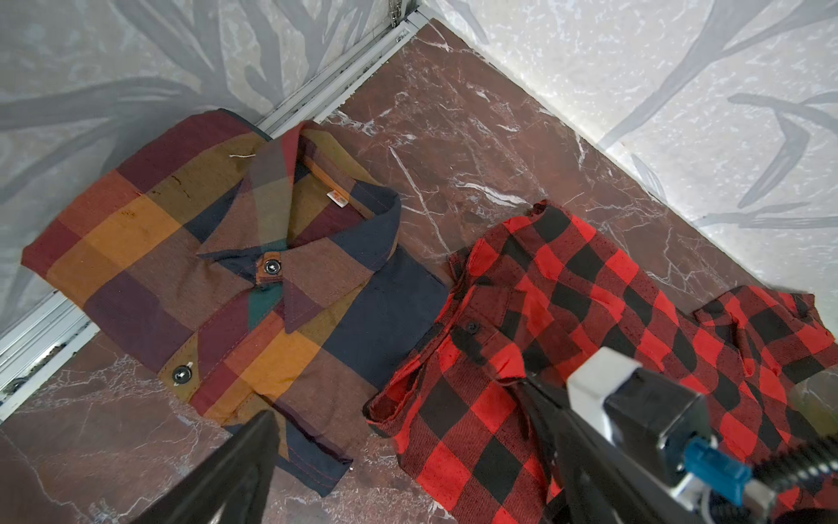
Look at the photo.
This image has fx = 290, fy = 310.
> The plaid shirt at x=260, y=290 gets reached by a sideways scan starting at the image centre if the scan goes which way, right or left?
left
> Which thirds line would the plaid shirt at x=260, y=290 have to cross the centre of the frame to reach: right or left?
right
